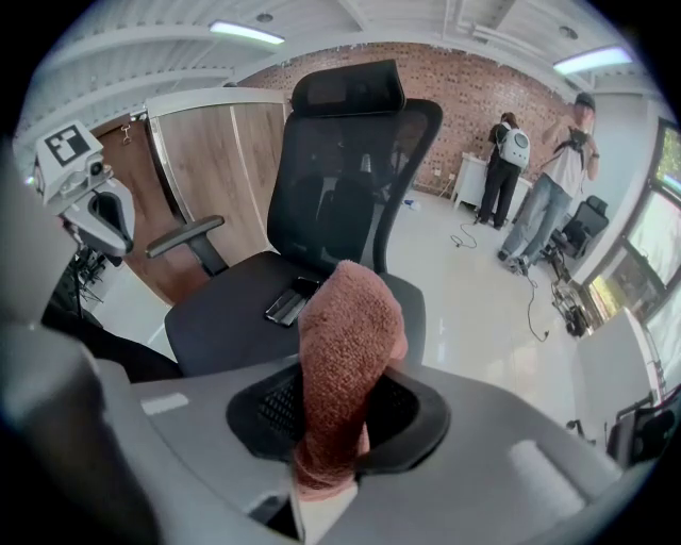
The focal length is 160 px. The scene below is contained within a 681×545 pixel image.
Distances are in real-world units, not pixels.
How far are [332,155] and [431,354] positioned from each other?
3.164 ft

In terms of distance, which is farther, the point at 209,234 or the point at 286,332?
the point at 209,234

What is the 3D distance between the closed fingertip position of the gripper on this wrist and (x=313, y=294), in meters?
0.350

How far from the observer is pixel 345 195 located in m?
0.417

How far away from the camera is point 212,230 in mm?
626

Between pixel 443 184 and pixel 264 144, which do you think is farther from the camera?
pixel 443 184

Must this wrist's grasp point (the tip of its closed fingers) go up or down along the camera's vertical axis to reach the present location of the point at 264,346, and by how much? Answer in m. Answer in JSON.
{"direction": "down", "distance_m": 0.110}

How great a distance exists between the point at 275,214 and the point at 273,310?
1.102ft

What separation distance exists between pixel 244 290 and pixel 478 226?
2617mm

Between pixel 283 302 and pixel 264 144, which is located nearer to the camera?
pixel 283 302

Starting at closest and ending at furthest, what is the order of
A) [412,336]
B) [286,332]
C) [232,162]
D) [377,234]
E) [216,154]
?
[412,336] < [286,332] < [377,234] < [216,154] < [232,162]

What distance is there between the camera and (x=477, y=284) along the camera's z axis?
3.479 ft

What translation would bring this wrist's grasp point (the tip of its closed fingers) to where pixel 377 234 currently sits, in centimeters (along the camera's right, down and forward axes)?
(9.8, -15.0, 29.1)

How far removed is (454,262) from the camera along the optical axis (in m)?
1.236

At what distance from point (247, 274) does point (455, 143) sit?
10.577 ft

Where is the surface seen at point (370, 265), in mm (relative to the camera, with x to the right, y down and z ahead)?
(80, -20, 434)

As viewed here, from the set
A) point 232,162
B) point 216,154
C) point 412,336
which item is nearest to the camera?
point 412,336

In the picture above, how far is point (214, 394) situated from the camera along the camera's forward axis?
44 millimetres

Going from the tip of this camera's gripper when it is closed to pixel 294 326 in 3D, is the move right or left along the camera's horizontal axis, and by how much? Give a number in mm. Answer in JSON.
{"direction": "left", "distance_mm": 105}

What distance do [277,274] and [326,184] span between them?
0.317m

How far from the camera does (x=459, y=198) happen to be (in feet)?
6.520

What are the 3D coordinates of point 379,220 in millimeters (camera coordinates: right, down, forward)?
(96, -132, 392)

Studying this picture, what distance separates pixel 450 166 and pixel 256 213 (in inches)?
116.02

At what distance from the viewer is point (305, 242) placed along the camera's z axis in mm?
520

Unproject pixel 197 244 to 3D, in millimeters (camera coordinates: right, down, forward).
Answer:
(-435, -86, 385)

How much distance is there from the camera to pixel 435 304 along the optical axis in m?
0.942

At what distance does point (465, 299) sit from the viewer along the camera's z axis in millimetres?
965
